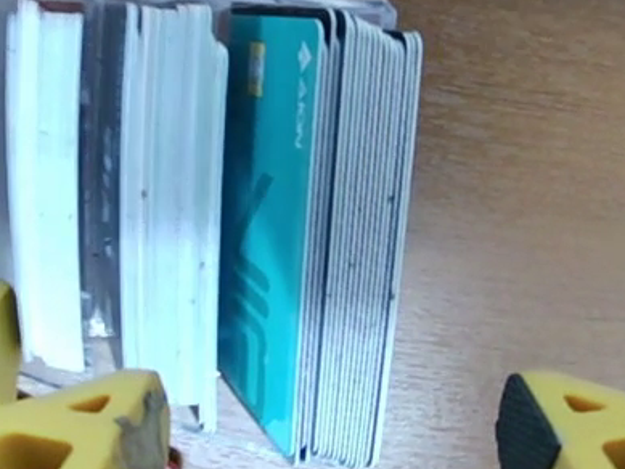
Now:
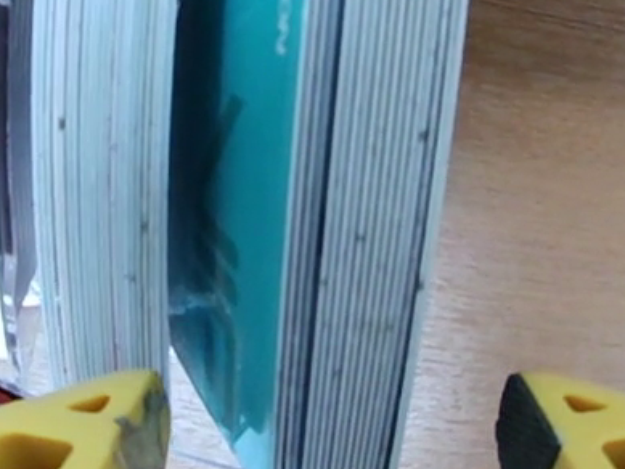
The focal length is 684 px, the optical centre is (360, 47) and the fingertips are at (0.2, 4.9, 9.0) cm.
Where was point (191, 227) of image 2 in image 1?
[232, 266]
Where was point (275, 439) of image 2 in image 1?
[295, 416]
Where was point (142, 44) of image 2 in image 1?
[202, 140]
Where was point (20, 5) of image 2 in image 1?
[97, 104]
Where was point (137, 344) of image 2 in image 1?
[194, 351]
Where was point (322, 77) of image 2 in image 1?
[325, 164]
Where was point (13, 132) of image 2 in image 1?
[90, 199]
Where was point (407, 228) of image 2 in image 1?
[382, 258]
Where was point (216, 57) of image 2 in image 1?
[249, 145]
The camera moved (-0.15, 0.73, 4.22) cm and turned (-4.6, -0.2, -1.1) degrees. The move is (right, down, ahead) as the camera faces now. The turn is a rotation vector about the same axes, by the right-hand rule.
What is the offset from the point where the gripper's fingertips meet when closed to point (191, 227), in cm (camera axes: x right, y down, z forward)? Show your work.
Match in image 1: (232, 266)
Lens distortion: small
Without the rotation = (232, 266) rotated by (4.6, 0.2, 1.1) degrees = (234, 204)
Parallax in x = 234 - 191 = 43 px
Pixels from centre = 234 - 360 = -126 px
Depth = (focal length · move right - pixels from centre · move ahead) / parallax = (684 · (-0.15) - (-126) · 4.22) / 43 = (-102.6 - (-531.72)) / 43 = 429.12 / 43 = 10.0 cm
Right of the camera ≈ -2.6 cm
Down from the camera ≈ 2.8 cm
From the fingertips = (right, down, depth) - fingertips = (-2.6, 2.8, 10.0) - (0.2, 4.9, 9.0) = (-2.8, -2.1, 1.0) cm
Would closing now pinch that exact spot? no
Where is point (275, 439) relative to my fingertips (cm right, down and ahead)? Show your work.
Match in image 1: (295, 416)
Lens distortion: small
Without the rotation = (295, 416) rotated by (4.6, 0.2, 1.1) degrees = (294, 347)
Parallax in y = 347 - 439 = -92 px
Pixels from centre = 347 - 47 = 300 px
Depth = (focal length · move down - pixels from centre · move ahead) / parallax = (684 · 0.73 - 300 · 4.22) / (-92) = (499.32 - 1266) / (-92) = -766.68 / (-92) = 8.3 cm
Right of the camera ≈ -1.2 cm
Down from the camera ≈ 5.4 cm
From the fingertips = (right, down, depth) - fingertips = (-1.2, 5.4, 8.3) - (0.2, 4.9, 9.0) = (-1.4, 0.5, -0.7) cm
Would closing now pinch that exact spot? yes
